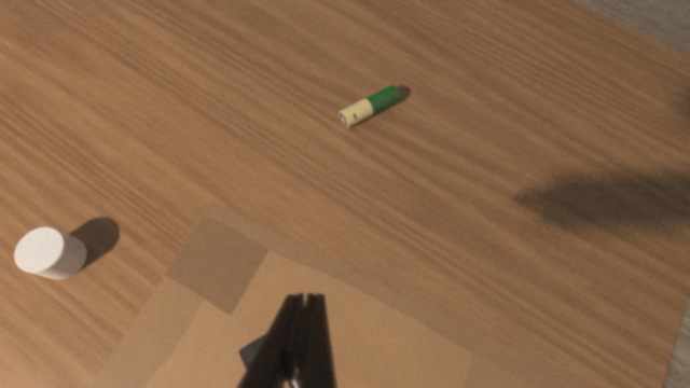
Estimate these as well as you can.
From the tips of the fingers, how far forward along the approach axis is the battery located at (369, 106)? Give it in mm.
198 mm

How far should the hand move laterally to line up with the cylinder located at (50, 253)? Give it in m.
0.162 m left

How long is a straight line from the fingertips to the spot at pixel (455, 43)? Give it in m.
0.306 m

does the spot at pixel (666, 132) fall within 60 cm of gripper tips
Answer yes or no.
yes

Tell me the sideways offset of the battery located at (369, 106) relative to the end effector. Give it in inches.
1.3 in right

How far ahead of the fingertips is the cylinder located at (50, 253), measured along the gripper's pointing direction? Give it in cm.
11.8 cm

